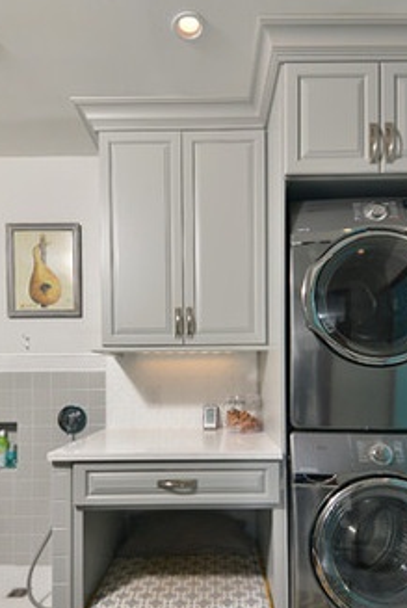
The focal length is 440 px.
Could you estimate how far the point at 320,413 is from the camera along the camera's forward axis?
5.22 feet

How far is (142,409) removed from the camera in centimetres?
250

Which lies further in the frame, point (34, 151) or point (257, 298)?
point (34, 151)

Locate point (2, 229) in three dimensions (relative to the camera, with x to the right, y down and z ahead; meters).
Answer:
(-1.19, -0.40, 2.70)

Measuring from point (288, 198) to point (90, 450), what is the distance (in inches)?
53.2

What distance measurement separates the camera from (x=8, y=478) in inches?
95.1

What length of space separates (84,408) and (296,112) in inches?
72.1

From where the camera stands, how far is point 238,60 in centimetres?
201

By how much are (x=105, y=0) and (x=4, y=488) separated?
7.74 ft

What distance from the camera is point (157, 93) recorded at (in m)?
2.22

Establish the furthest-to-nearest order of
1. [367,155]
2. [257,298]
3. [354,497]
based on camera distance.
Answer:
1. [257,298]
2. [367,155]
3. [354,497]

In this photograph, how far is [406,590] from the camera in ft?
4.77

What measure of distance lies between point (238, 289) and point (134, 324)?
1.77ft

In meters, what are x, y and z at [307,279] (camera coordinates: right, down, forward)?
(0.39, -0.07, 1.67)

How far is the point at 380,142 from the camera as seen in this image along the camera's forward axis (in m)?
1.77

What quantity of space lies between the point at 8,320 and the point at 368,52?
2202 mm

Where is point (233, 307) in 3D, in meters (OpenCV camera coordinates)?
(0.14, 0.05, 2.17)

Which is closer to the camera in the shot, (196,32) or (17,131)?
(196,32)

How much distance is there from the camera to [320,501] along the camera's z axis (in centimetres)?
149

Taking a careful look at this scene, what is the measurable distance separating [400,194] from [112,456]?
5.25 feet

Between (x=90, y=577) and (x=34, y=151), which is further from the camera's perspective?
(x=34, y=151)

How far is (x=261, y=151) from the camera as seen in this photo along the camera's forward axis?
7.51 feet

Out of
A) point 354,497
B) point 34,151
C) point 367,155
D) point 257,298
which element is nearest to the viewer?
point 354,497
